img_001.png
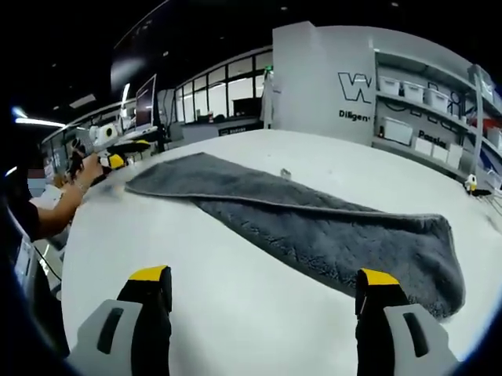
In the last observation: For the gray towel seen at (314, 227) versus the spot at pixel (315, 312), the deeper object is the gray towel seen at (314, 227).
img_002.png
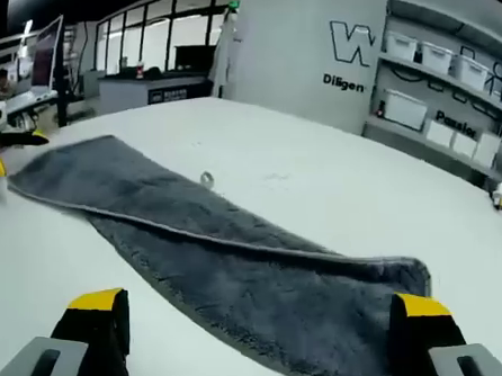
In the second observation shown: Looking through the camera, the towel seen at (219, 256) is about 249 millimeters away.
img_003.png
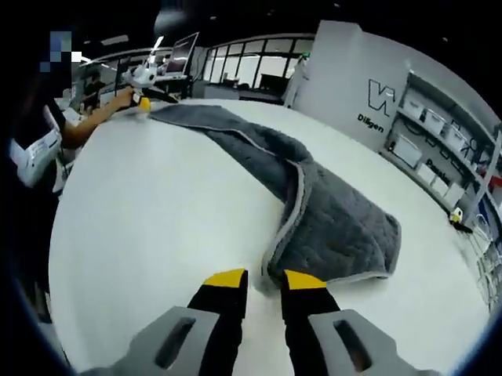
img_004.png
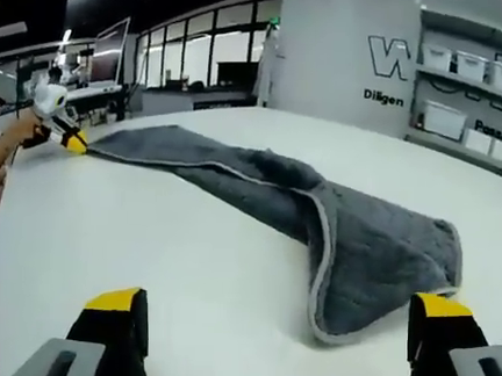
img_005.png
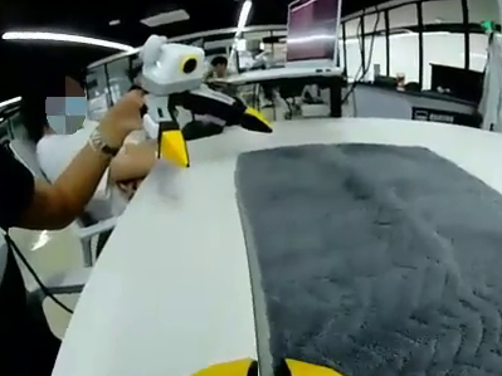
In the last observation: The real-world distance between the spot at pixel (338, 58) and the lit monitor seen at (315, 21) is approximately 157 millimeters.
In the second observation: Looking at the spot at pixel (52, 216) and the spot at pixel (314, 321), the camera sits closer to the spot at pixel (314, 321).
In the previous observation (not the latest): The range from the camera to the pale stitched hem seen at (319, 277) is 166 millimeters.
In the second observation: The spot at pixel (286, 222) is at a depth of 333 millimeters.
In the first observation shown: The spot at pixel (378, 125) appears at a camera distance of 1778 millimeters.
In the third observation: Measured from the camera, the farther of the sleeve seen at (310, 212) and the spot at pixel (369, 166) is the spot at pixel (369, 166).
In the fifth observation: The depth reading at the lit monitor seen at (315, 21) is 599 millimeters.
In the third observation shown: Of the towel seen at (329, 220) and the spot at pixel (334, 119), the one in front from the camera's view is the towel seen at (329, 220).
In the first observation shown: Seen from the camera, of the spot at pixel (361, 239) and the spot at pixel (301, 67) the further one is the spot at pixel (301, 67).
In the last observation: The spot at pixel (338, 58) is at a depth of 546 millimeters.
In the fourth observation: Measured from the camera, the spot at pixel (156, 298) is 168 millimeters away.
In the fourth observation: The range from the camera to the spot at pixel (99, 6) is 3691 millimeters.
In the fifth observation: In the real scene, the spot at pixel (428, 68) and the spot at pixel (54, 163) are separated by 4678 millimeters, point to point.
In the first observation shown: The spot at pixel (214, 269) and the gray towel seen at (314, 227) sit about 133 millimeters from each other.
